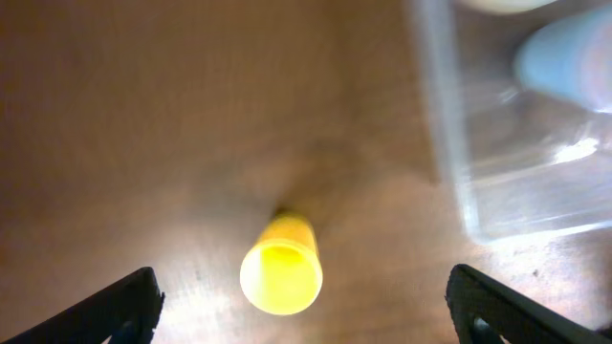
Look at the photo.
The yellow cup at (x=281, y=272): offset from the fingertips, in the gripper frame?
In the end effector's own frame, reaching the yellow cup at (x=281, y=272) takes a move of 27 mm to the left, 169 mm down and 179 mm forward.

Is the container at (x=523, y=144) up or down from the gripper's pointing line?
To aim directly at the container at (x=523, y=144), the end effector must shift, in its own frame, down.

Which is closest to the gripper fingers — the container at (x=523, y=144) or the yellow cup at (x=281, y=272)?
Comparing the container at (x=523, y=144) with the yellow cup at (x=281, y=272), the fingertips are nearer to the yellow cup.

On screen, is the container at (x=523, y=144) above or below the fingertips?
The container at (x=523, y=144) appears above the fingertips in the photo.

